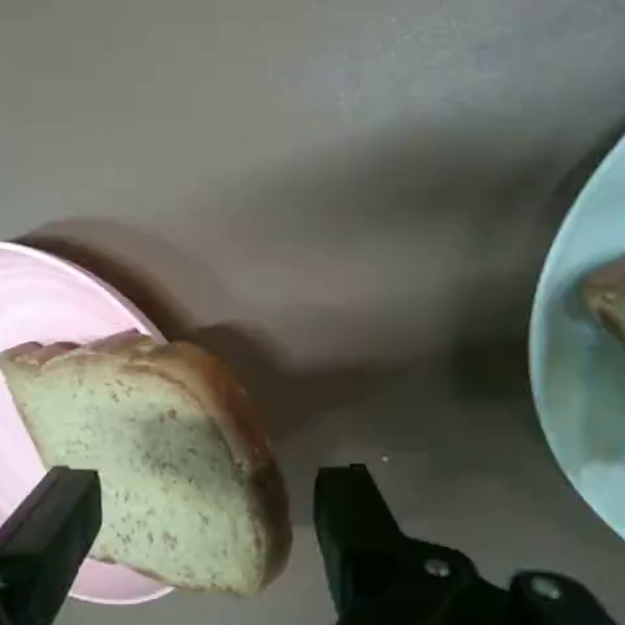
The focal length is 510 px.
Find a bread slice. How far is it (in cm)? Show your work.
Pixel: (128, 406)
Edge pixels: (103, 340), (223, 590)
Apparent size = √((223 − 103)² + (590 − 340)²) = 277 px
Physical size ≈ 10.9 cm
Distance from the camera = focal length × physical size ÷ apparent size = 510 × 10.9 ÷ 277 = 20.1 cm
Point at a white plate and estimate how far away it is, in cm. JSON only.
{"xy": [594, 400], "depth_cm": 16.2}
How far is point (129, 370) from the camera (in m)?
0.184
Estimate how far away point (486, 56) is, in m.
0.152
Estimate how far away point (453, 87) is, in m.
0.157
